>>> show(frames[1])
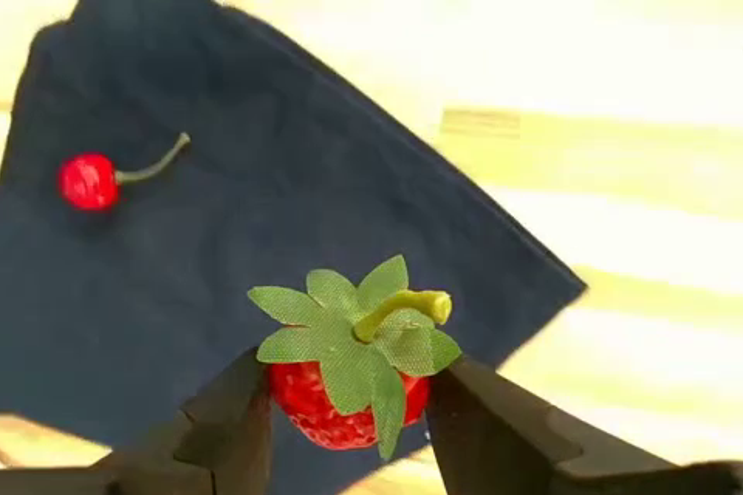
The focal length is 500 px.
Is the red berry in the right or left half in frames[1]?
left
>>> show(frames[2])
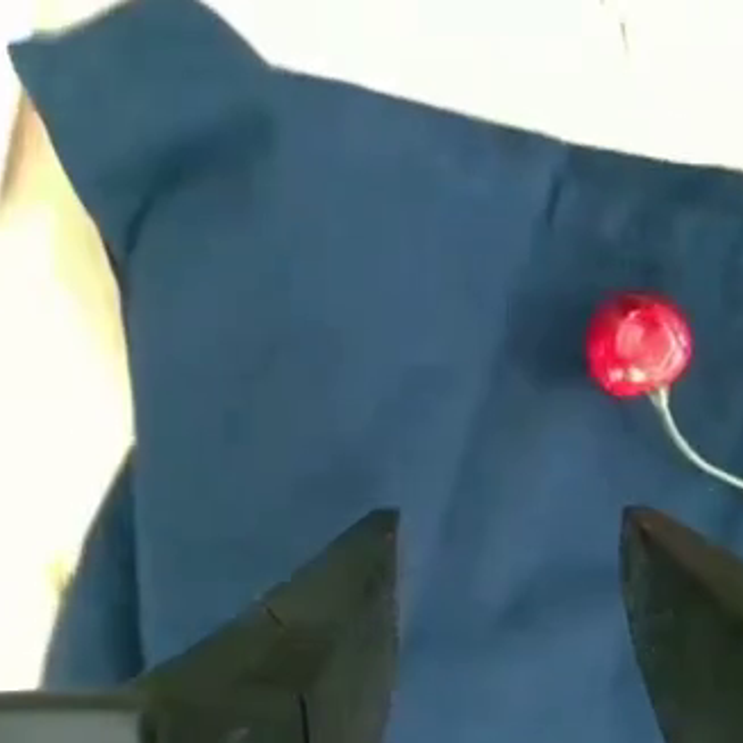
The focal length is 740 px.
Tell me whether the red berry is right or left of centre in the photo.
right
